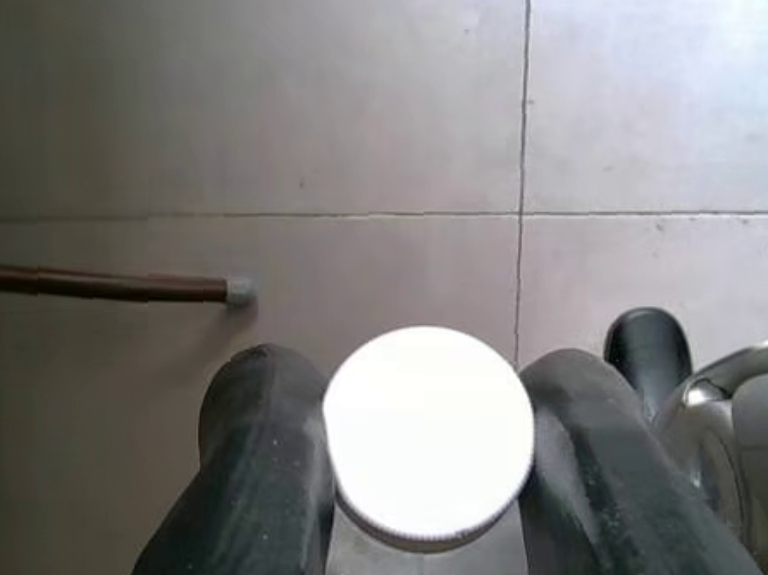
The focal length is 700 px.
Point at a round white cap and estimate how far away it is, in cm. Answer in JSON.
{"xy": [427, 414], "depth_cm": 8.6}
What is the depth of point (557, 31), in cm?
64.0
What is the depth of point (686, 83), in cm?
62.5
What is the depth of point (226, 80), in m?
0.68
